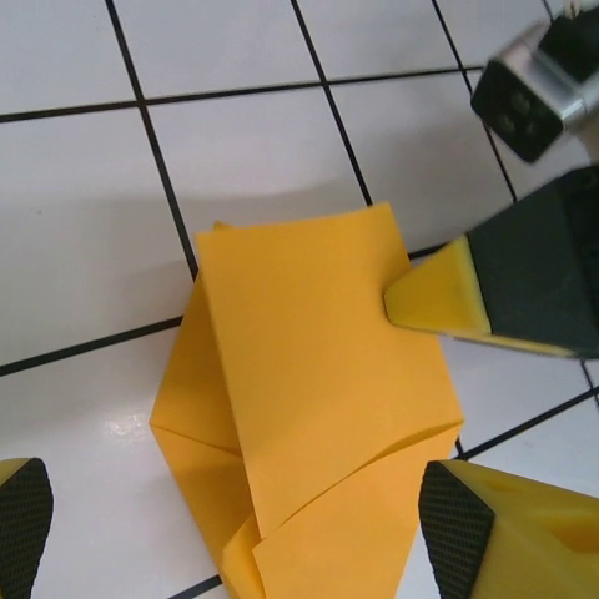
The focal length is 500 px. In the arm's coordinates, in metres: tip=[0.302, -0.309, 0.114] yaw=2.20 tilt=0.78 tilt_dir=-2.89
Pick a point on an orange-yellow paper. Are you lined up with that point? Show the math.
Orange-yellow paper: pixel (303, 412)
Spot straight below the gripper: (140, 456)
Gap right in the image ≈ 0.048 m
Gap up in the image ≈ 0.015 m
Image right, in the arm's axes = (cos(yaw), sin(yaw)) = (cos(2.20), sin(2.20)) = (-0.589, 0.808)
Image up, in the arm's axes = (-sin(yaw), cos(yaw)) = (-0.808, -0.589)
Move = gap right × image right + gap up × image up = 0.048 × (-0.589, 0.808) + 0.015 × (-0.808, -0.589) = (-0.040, 0.030) m
Target = tip + move = (0.302, -0.309) + (-0.040, 0.030) = (0.262, -0.279) m
Distance to move = √((-0.040)² + 0.030²) = 0.050 m
Lined up (within 0.02 m)? 0.050 ≥ 0.02, so no
